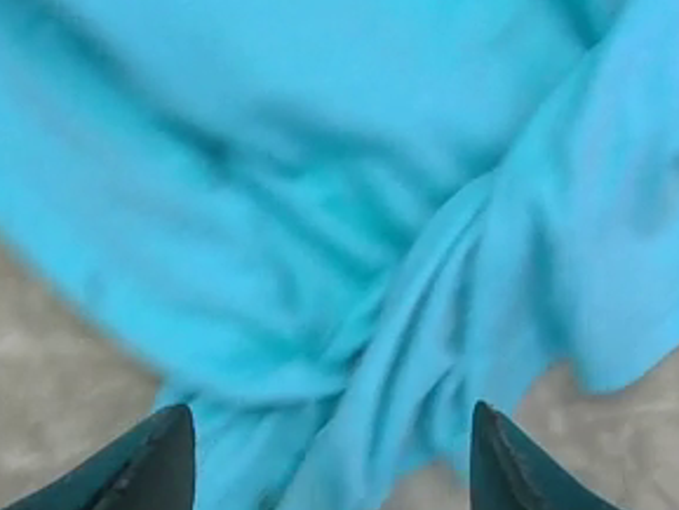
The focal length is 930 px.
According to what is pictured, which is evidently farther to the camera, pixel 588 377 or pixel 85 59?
pixel 588 377

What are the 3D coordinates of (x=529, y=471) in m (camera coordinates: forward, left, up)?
(0.111, -0.023, -0.026)

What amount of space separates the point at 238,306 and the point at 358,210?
0.046 metres

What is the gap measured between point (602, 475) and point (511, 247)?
83mm

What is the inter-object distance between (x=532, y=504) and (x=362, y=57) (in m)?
0.194

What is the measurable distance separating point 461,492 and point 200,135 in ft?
0.450

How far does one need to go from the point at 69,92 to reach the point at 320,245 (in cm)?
8.3

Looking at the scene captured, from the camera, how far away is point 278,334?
0.268m

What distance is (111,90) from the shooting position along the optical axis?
26.5cm

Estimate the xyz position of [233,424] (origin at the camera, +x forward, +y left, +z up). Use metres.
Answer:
(0.268, 0.031, -0.049)

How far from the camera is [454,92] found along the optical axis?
0.278 meters

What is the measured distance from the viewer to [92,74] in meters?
0.264

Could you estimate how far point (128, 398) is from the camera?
0.273m

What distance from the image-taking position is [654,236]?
0.292m

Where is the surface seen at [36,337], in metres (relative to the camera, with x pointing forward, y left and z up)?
(0.268, 0.088, -0.024)

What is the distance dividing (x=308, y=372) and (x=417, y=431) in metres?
0.045

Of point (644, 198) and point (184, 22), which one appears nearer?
point (184, 22)

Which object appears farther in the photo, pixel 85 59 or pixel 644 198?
pixel 644 198

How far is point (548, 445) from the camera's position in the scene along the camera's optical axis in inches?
11.58

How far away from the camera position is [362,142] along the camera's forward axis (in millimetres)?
276

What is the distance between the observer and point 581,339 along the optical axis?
0.956 feet
